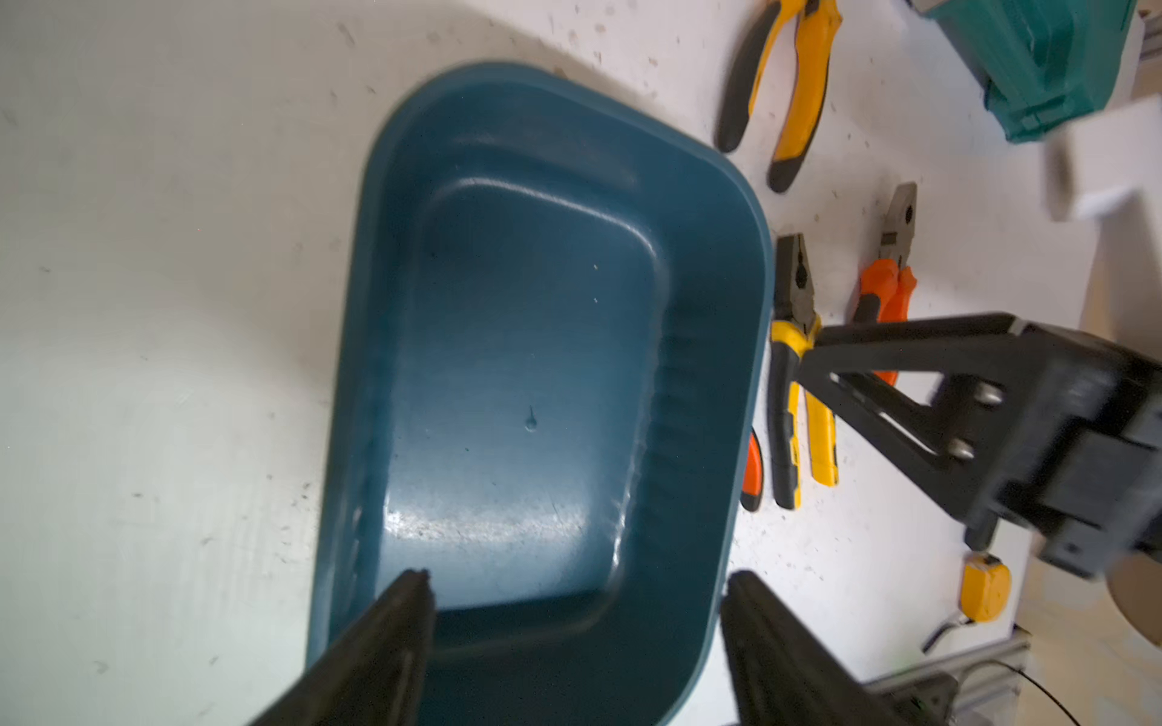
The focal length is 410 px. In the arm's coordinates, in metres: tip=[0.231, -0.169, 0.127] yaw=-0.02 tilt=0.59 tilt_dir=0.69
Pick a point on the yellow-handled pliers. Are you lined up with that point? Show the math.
Yellow-handled pliers: pixel (817, 31)
Spot straight below the gripper: (473, 451)
Error right in the image ≈ 0.207 m
Error up in the image ≈ 0.220 m
Image right, in the arm's axes = (cos(yaw), sin(yaw)) = (cos(-0.02), sin(-0.02)) = (1.000, -0.020)
Image up, in the arm's axes = (-sin(yaw), cos(yaw)) = (0.020, 1.000)
Move = error right · image right + error up · image up = 0.207 · (1.000, -0.020) + 0.220 · (0.020, 1.000) = (0.211, 0.216) m
New position = tip + move = (0.231, -0.169) + (0.211, 0.216) = (0.442, 0.047) m
Distance to move = √(0.211² + 0.216²) = 0.302 m
Lined up (within 0.02 m)? 0.302 ≥ 0.02, so no
